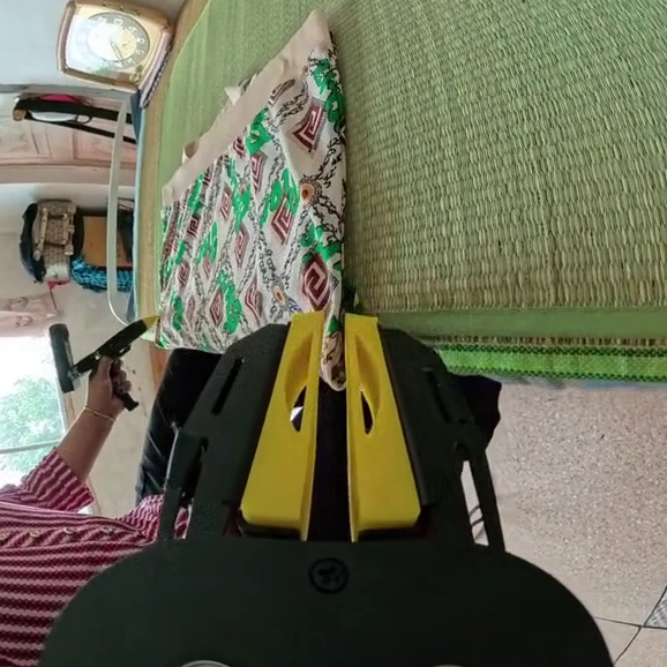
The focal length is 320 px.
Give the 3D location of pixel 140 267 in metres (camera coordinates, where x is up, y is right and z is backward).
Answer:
(0.183, -0.533, -0.785)

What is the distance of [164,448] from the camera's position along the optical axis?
0.441 meters

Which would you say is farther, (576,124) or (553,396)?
(553,396)

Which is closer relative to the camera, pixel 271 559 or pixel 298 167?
pixel 271 559

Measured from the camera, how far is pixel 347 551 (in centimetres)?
4.9

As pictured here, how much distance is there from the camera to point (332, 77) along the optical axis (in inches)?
7.25

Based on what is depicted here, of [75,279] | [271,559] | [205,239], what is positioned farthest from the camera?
[75,279]

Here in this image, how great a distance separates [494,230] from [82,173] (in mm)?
2095

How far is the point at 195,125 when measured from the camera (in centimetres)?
43.0

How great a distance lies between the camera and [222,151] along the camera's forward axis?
1.090ft

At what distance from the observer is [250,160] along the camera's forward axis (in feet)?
0.889

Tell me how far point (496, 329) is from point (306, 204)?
0.135 m

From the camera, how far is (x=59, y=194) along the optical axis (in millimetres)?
1389

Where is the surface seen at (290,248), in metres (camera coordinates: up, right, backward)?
(0.058, -0.030, -0.215)

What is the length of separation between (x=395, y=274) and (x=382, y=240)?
0.022 meters

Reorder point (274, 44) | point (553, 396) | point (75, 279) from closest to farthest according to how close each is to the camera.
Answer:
point (274, 44) → point (553, 396) → point (75, 279)

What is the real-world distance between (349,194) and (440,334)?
0.367 feet

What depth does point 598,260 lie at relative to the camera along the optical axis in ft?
0.323

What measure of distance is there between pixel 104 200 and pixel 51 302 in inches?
36.03

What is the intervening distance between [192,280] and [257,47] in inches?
12.10

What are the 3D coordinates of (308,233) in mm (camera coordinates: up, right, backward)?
(63, -16, -197)

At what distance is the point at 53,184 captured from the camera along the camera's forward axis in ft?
4.142

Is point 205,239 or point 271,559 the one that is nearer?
point 271,559
